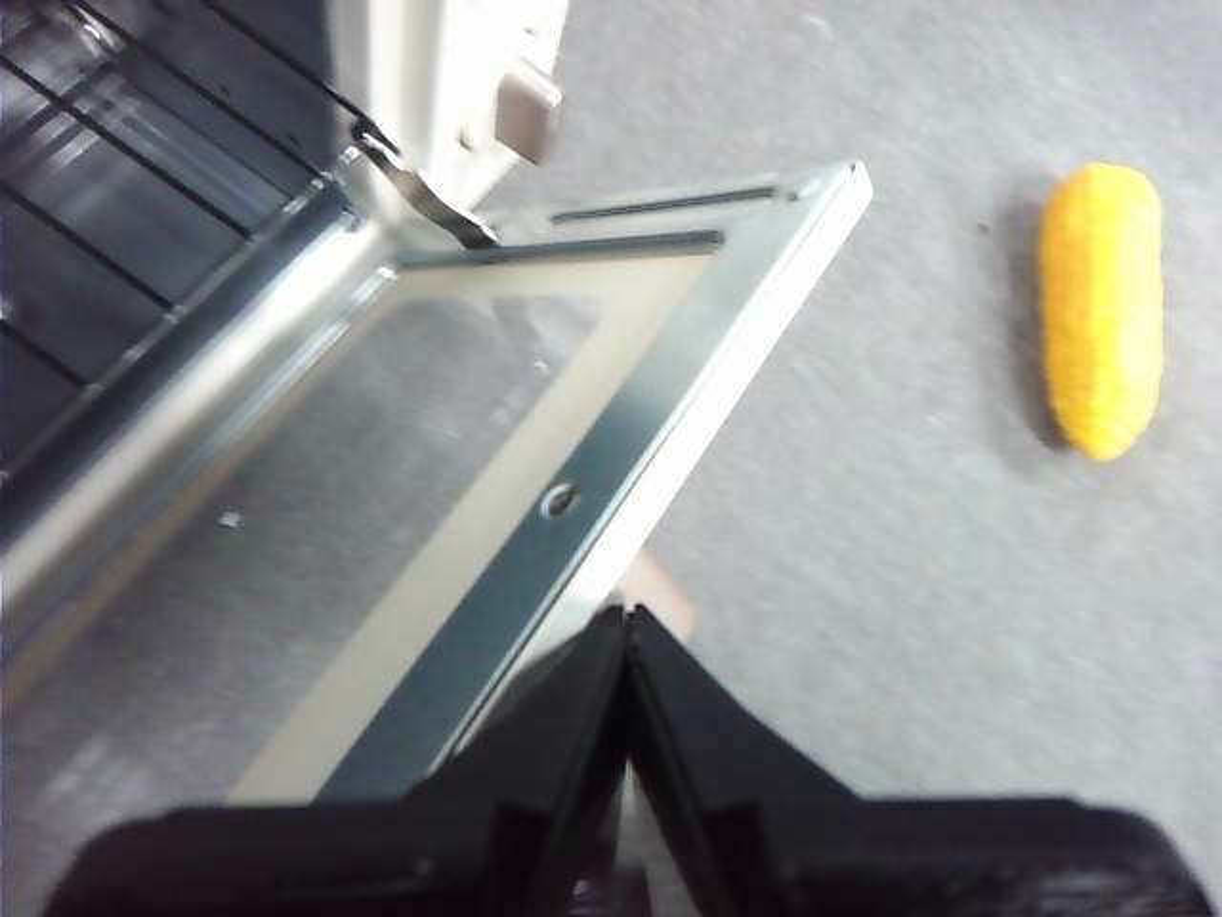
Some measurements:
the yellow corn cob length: 13.0 cm
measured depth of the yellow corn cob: 34.7 cm
